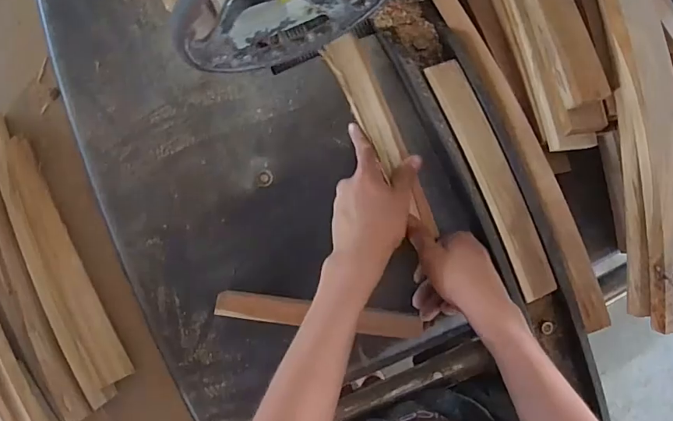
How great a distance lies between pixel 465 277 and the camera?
1.460 ft

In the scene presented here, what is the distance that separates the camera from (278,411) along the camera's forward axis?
378 millimetres

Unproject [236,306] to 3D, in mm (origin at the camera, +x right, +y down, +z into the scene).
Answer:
(-107, 101, 496)

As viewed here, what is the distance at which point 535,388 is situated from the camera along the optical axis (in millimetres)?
392

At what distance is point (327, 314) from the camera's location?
41.8cm

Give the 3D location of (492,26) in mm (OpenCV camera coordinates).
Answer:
(187, -228, 533)

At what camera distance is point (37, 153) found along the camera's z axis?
0.571 metres

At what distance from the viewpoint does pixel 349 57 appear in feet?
1.746

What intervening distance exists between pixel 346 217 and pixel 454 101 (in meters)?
0.174

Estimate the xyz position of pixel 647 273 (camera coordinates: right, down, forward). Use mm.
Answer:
(312, 53, 405)

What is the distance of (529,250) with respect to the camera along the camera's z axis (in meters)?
0.488

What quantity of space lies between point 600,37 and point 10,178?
2.431 feet

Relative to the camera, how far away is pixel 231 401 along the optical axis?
0.532 meters

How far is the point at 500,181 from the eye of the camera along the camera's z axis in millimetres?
493

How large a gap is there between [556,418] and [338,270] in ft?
0.814
